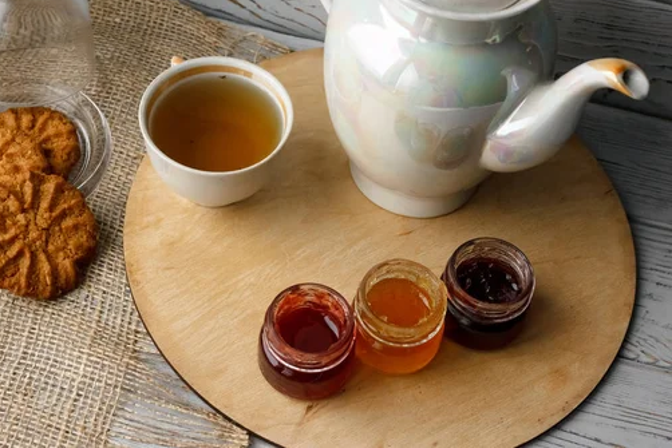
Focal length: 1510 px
Input: how far away is the glass cloche from the camera in this shot
Measure in millimeters. Just the number.
Output: 940
Input: How far is the orange jam jar located at 399,316 from me, looking through this camera, in millimeters? Just the number.
Output: 772
Input: Give the depth of the red jam jar located at 307,343 relative to the camera. Measure in millimeters. Just the number.
Output: 767
Input: Depth to the cookie located at 34,234, please. Measure in millimeters. Just the number.
Output: 824
Input: If you measured straight from the cookie located at 34,234 to the glass cloche located at 24,51 with a ruler, what would you get, in millimeters? Just the number.
Output: 162
Input: At what distance from the camera does the stack of cookie located at 19,199 appear, in millimeters? Just the number.
Output: 833
Input: From the camera, how far is the white teacup located at 213,179, in millimeters? Just the number.
Output: 786
